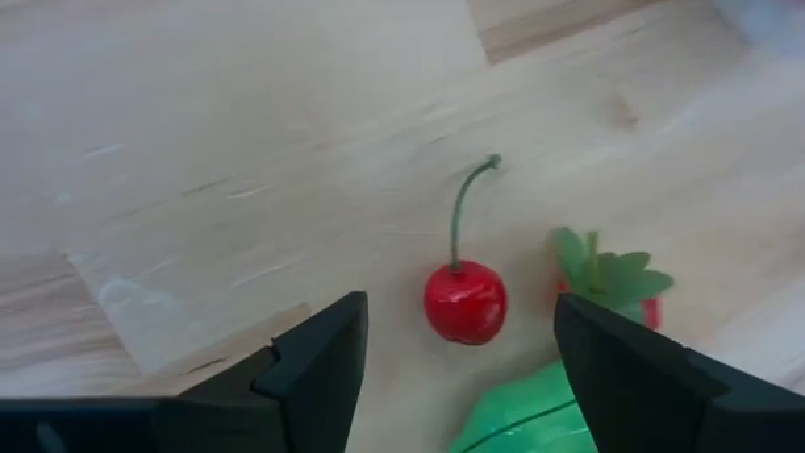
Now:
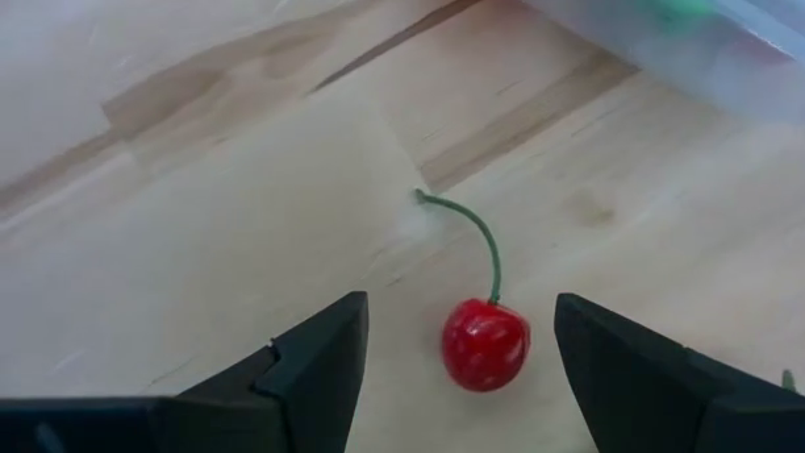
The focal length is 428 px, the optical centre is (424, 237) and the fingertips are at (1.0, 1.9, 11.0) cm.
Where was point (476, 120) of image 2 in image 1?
[537, 0]
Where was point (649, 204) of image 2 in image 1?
[668, 119]
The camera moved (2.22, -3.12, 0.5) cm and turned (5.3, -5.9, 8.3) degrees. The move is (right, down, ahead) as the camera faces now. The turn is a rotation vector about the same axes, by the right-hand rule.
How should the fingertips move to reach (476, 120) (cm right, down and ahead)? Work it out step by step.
In image 1: (537, 0)
Lens distortion: small
Without the rotation = (537, 0) rotated by (-5.3, 5.9, -8.3) degrees = (546, 27)
Disparity in y = 27 - 120 = -93 px
Pixels from centre = 27 - 237 = -210 px
Depth = (focal length × move down - pixels from centre × move ahead) / disparity = (428 × (-3.12) - (-210) × 0.5) / (-93) = (-1335.36 - (-105)) / (-93) = -1230.36 / (-93) = 13.2 cm
Right of the camera = (x - centre x) × depth / focal length = (476 - 424) × 13.2 / 428 = 1.6 cm
Down from the camera = (y - centre y) × depth / focal length = (120 - 237) × 13.2 / 428 = -3.6 cm
Offset = (right, down, depth) - fingertips = (1.6, -3.6, 13.2) - (1.0, 1.9, 11.0) = (0.6, -5.5, 2.2) cm
Would closing now pinch that exact spot? no
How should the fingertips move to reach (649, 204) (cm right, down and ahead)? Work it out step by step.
In image 1: (668, 119)
Lens distortion: small
Without the rotation = (668, 119) rotated by (-5.3, 5.9, -8.3) degrees = (705, 116)
Disparity in y = 116 - 204 = -88 px
Pixels from centre = 116 - 237 = -121 px
Depth = (focal length × move down - pixels from centre × move ahead) / disparity = (428 × (-3.12) - (-121) × 0.5) / (-88) = (-1335.36 - (-60.5)) / (-88) = -1274.86 / (-88) = 14.5 cm
Right of the camera = (x - centre x) × depth / focal length = (649 - 424) × 14.5 / 428 = 7.6 cm
Down from the camera = (y - centre y) × depth / focal length = (204 - 237) × 14.5 / 428 = -1.1 cm
Offset = (right, down, depth) - fingertips = (7.6, -1.1, 14.5) - (1.0, 1.9, 11.0) = (6.6, -3.0, 3.5) cm
Would closing now pinch that exact spot? no
